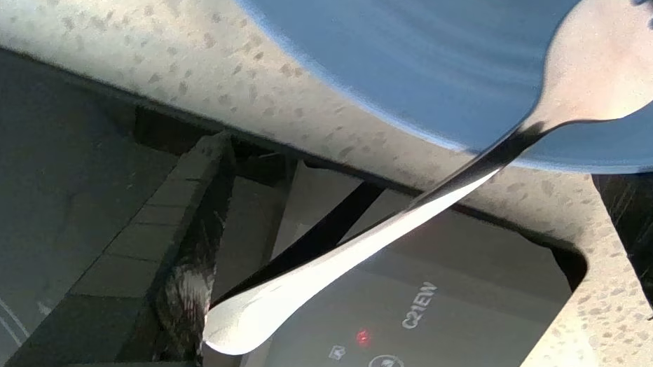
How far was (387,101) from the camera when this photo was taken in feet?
0.331

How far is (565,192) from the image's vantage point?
129 millimetres

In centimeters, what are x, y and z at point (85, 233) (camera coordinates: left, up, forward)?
(8.0, -1.6, 16.1)

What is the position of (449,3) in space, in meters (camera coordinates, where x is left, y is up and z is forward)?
(-0.030, 0.044, 0.106)

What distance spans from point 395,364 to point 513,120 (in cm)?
10.2

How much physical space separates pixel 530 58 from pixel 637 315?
101 millimetres

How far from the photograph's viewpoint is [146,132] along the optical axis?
14.0 centimetres

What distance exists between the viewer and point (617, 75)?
0.097 metres

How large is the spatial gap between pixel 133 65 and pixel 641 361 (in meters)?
0.195

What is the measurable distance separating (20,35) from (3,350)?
12.7 centimetres

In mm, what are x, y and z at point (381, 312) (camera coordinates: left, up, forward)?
(-19, -43, 155)

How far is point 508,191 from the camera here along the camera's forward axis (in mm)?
132

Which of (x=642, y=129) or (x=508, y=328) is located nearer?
(x=642, y=129)

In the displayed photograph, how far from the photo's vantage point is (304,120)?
5.26 inches

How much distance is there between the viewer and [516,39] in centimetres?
10.6

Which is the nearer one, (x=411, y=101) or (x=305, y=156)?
(x=411, y=101)

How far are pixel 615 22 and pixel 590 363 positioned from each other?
12.4 cm

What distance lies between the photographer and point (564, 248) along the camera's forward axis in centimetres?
13.3

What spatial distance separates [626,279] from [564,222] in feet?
0.105

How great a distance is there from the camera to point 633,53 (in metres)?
0.095
